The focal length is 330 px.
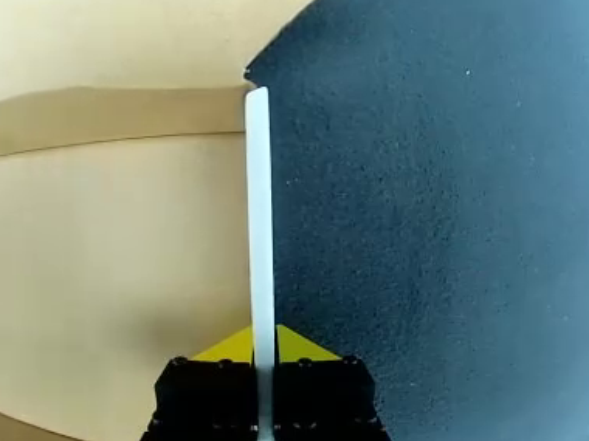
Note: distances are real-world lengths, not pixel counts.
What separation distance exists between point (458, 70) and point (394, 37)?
31 millimetres

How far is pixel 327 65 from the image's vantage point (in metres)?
0.107

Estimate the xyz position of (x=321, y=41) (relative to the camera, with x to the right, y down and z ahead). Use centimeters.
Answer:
(1.1, -6.6, 10.7)

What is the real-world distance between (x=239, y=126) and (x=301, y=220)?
38mm

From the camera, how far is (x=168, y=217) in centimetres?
10.3

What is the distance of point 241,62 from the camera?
0.104 m

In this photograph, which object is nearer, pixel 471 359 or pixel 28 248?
pixel 28 248

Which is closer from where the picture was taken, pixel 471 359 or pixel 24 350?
pixel 24 350

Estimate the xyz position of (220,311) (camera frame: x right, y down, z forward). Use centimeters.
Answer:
(-2.5, 3.2, 10.7)

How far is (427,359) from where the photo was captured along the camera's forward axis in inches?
4.63

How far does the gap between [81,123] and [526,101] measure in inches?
7.49

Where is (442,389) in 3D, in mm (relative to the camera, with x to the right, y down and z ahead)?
(67, 74, 120)

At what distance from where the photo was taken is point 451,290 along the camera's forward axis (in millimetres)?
117

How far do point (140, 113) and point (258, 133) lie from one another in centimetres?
5.7

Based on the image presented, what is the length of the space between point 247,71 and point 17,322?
0.138 meters

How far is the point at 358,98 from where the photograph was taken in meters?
0.109

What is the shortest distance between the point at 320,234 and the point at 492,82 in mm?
102

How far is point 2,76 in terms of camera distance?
90 millimetres

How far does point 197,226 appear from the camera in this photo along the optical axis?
0.344 ft

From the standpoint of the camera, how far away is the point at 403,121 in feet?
0.365
